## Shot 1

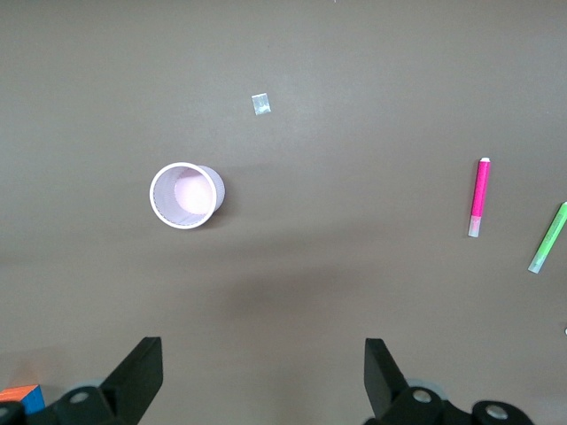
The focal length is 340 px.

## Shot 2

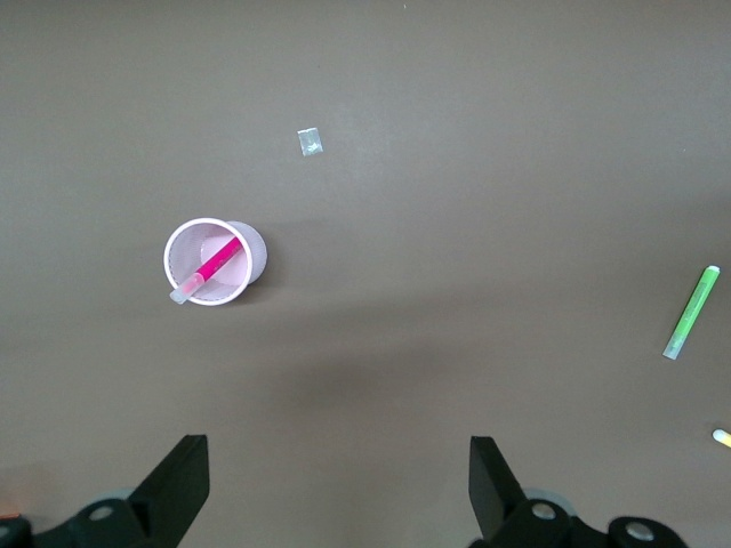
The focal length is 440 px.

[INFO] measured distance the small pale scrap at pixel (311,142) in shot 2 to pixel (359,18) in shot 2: 15.1 centimeters
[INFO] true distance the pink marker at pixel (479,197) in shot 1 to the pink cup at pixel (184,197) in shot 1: 48.4 centimeters
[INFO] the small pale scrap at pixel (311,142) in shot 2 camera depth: 53.0 centimeters
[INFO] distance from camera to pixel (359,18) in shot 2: 50.9 centimeters
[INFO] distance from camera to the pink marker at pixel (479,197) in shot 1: 56.5 centimeters
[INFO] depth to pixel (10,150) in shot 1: 53.9 centimeters
